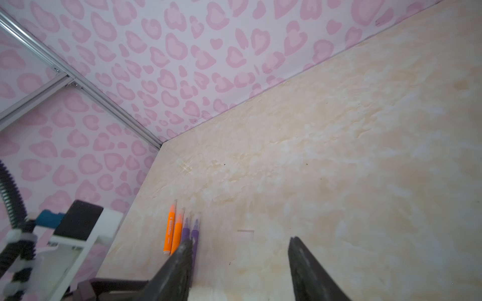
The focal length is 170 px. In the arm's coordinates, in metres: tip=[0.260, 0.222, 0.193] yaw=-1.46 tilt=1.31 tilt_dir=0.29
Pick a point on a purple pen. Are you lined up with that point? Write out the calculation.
Purple pen: pixel (194, 233)
Going straight down, the gripper lands at: (324, 294)
Error right in the image ≈ -0.230 m
Error up in the image ≈ 0.107 m
Image right, in the arm's axes = (cos(yaw), sin(yaw)) = (cos(-1.46), sin(-1.46)) = (0.111, -0.994)
Image up, in the arm's axes = (-sin(yaw), cos(yaw)) = (0.994, 0.111)
Move = error right * image right + error up * image up = -0.230 * (0.111, -0.994) + 0.107 * (0.994, 0.111) = (0.081, 0.240) m
New position = tip + move = (0.260, 0.222) + (0.081, 0.240) = (0.341, 0.462) m
Length of the move = sqrt(0.081^2 + 0.240^2) = 0.253 m
Lined up (within 0.02 m)? 0.253 >= 0.02, so no
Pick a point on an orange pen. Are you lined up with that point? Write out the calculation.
Orange pen: pixel (169, 230)
Going straight down, the gripper lands at: (324, 294)
Error right in the image ≈ -0.316 m
Error up in the image ≈ 0.130 m
Image right, in the arm's axes = (cos(yaw), sin(yaw)) = (cos(-1.46), sin(-1.46)) = (0.111, -0.994)
Image up, in the arm's axes = (-sin(yaw), cos(yaw)) = (0.994, 0.111)
Move = error right * image right + error up * image up = -0.316 * (0.111, -0.994) + 0.130 * (0.994, 0.111) = (0.094, 0.329) m
New position = tip + move = (0.260, 0.222) + (0.094, 0.329) = (0.354, 0.551) m
Length of the move = sqrt(0.094^2 + 0.329^2) = 0.342 m
Lined up (within 0.02 m)? 0.342 >= 0.02, so no
